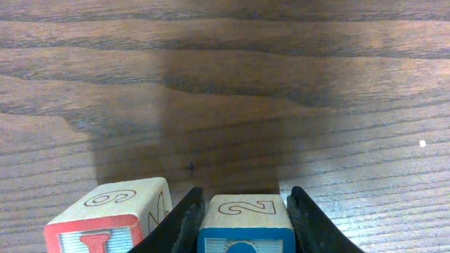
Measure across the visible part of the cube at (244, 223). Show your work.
True span ≈ 2.8 cm
Opposite edges: (202, 223), (291, 223)
Span in pixels = 291 − 202 = 89 px
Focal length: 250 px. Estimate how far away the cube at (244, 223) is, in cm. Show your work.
Depth = focal length × true span / span in pixels = 250 × 2.8 / 89 = 7.9 cm
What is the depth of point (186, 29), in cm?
9.9
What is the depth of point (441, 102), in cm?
10.4
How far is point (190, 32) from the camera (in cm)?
9.9
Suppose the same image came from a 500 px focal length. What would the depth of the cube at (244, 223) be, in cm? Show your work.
Depth = focal length × true span / span in pixels = 500 × 2.8 / 89 = 15.7 cm
